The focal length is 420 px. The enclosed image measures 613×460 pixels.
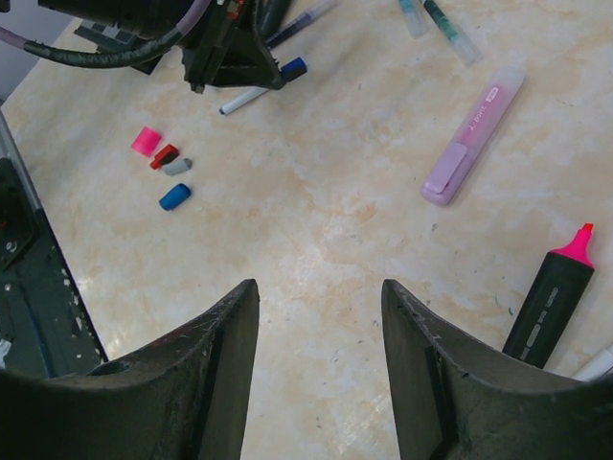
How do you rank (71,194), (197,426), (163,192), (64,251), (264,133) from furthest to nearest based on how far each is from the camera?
(71,194) > (64,251) > (163,192) > (264,133) > (197,426)

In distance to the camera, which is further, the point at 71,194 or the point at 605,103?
the point at 71,194

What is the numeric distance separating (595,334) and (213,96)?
427mm

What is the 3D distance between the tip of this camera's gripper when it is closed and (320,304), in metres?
0.183

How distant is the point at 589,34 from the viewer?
29.4cm

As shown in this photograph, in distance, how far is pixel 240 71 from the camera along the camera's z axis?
390mm

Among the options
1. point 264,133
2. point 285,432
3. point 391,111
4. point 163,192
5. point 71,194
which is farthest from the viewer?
point 71,194

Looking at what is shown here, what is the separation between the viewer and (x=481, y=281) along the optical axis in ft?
0.904

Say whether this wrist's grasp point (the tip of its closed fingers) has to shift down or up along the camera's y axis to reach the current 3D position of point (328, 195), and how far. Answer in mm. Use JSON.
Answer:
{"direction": "up", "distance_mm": 52}

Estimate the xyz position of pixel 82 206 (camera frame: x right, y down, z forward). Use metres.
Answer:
(-0.275, -0.029, 0.526)

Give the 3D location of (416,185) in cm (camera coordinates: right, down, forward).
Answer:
(8.7, -3.5, 32.2)

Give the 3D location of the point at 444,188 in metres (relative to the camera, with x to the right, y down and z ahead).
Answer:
(0.100, -0.030, 0.294)

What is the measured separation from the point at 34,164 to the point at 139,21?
1.373 feet

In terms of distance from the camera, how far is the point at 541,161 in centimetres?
28.2

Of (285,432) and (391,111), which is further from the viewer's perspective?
(391,111)

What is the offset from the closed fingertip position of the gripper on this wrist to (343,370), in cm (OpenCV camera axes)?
(2.2, 8.2, 15.3)

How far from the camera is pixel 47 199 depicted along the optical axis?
0.570 meters

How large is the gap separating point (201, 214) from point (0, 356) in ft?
0.995

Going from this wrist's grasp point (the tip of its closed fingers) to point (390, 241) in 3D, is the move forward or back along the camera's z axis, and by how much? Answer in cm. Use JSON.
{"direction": "forward", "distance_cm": 16.9}

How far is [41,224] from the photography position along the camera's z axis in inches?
21.78

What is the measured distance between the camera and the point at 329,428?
29.3cm

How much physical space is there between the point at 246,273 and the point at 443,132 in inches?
8.10

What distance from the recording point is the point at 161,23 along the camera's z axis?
0.314m

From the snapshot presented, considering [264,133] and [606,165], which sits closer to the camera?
[606,165]

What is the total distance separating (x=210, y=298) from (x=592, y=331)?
298 millimetres

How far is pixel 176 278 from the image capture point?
1.348 feet

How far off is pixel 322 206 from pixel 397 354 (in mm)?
250
